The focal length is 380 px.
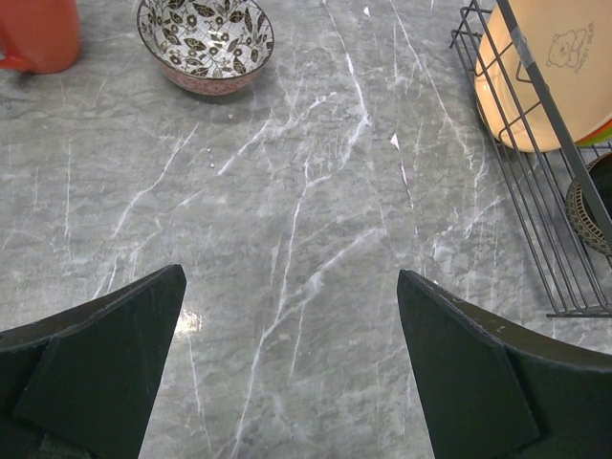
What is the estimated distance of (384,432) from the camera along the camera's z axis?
0.30 metres

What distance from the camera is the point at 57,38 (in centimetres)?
30.5

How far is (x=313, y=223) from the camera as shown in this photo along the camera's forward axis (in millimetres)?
350

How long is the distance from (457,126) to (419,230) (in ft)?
0.52

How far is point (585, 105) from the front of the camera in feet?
1.11

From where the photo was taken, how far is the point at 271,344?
0.30 metres

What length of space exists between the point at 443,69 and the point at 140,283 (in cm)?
48.2

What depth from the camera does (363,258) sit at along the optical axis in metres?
0.35

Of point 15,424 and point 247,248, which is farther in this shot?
point 247,248

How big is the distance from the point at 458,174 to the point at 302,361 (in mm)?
271

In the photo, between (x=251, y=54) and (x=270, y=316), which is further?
(x=251, y=54)

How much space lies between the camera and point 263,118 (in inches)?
14.83

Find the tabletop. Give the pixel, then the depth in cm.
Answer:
(306, 239), 34.2 cm

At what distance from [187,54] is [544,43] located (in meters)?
0.36

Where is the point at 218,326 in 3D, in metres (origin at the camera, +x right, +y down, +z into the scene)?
(-0.068, 0.075, 0.295)

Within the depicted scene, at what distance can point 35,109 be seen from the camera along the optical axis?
31.8cm

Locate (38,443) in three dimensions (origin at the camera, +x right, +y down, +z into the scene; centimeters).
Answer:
(-5.3, 4.2, 7.3)

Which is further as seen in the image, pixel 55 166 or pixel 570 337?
pixel 570 337
